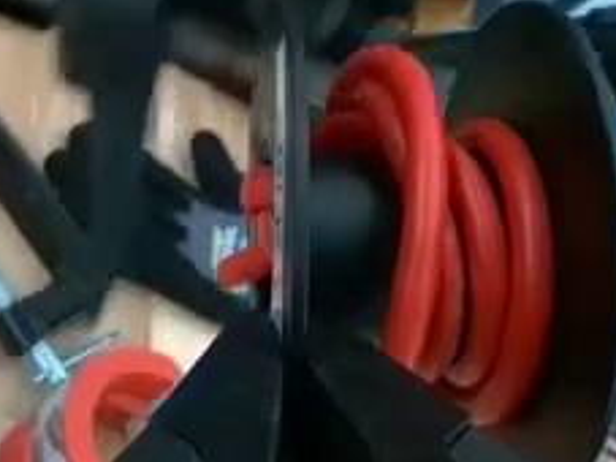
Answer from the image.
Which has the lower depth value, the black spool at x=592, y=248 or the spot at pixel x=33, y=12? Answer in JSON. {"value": "black spool at x=592, y=248"}
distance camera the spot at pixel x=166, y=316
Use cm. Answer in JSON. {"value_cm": 48.9}
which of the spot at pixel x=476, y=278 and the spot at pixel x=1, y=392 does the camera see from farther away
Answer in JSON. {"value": "spot at pixel x=1, y=392"}
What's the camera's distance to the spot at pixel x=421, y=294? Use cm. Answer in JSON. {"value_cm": 11.6}
